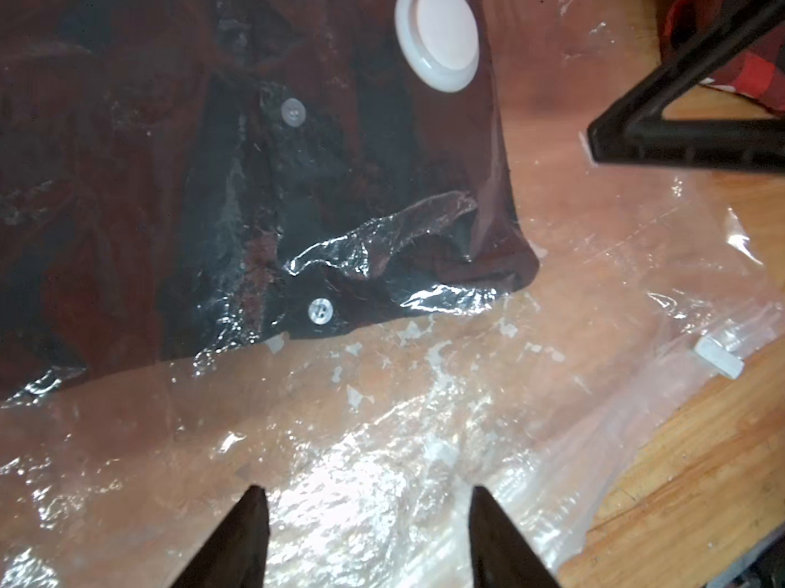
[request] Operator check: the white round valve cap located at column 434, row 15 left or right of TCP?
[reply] right
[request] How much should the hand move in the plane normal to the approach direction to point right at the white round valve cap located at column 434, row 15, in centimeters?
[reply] right by 3.2 and up by 11.8
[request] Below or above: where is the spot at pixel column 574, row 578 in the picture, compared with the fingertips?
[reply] below
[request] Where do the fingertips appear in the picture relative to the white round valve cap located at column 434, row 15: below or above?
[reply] below
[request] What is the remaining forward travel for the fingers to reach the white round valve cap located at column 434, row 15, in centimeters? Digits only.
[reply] 13.7
